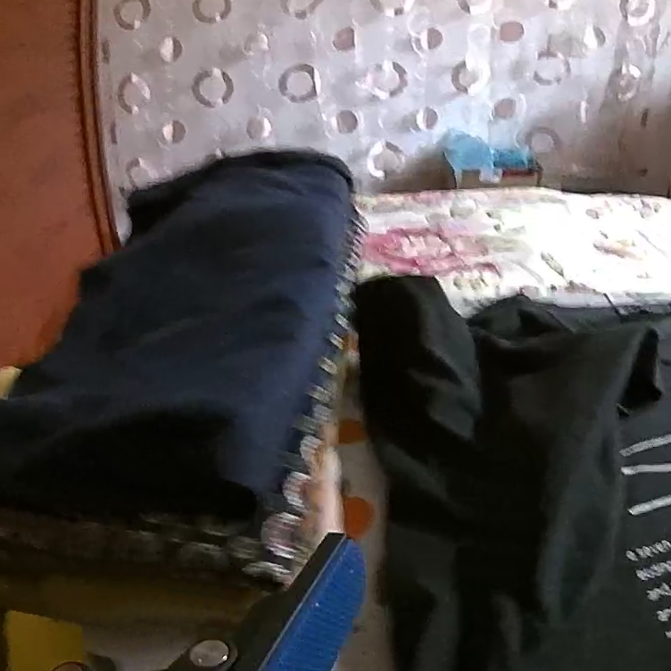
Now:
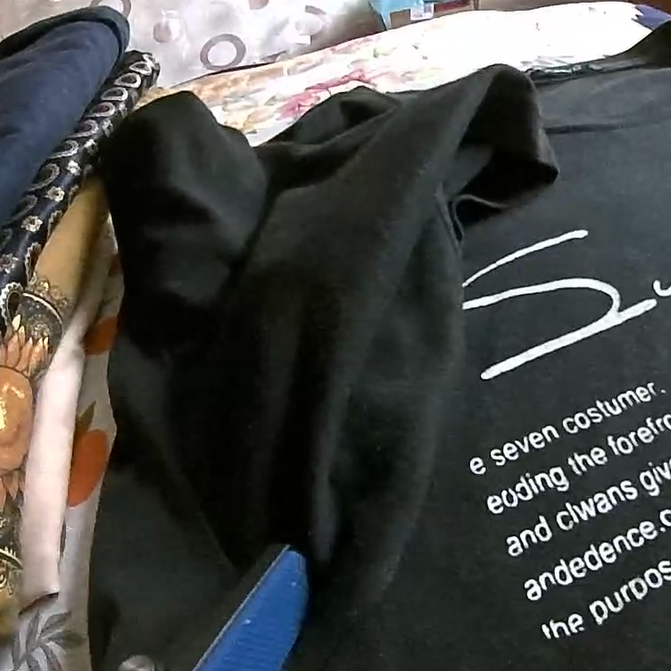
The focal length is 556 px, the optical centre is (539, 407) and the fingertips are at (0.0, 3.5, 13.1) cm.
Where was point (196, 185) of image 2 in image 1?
[447, 353]
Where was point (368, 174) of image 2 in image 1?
[576, 386]
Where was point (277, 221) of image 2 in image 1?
[517, 401]
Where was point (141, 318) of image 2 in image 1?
[401, 432]
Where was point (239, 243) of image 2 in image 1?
[477, 404]
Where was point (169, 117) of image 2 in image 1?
[425, 296]
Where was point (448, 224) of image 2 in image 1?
[616, 424]
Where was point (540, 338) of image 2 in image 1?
[655, 496]
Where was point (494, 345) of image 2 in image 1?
[634, 497]
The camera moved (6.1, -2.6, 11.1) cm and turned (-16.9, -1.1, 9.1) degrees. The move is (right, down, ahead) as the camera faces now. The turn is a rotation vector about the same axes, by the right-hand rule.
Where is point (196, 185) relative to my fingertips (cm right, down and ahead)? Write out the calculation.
Same point in image 1: (447, 353)
Lens distortion: too large to triangulate
Estimated depth: about 14.9 cm
Right of the camera: about -11.5 cm
Down from the camera: about -7.4 cm
Offset = (right, down, depth) - fingertips = (-11.5, -7.4, 14.9) - (0.0, 3.5, 13.1) = (-11.5, -10.9, 1.8) cm
Between the fingers? no
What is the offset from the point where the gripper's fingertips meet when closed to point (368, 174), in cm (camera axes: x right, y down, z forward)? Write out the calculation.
Same point in image 1: (576, 386)
Lens distortion: too large to triangulate
Estimated depth: about 14.0 cm
Right of the camera: about -4.8 cm
Down from the camera: about -6.5 cm
Offset = (right, down, depth) - fingertips = (-4.8, -6.5, 14.0) - (0.0, 3.5, 13.1) = (-4.8, -10.0, 0.9) cm
Between the fingers? no
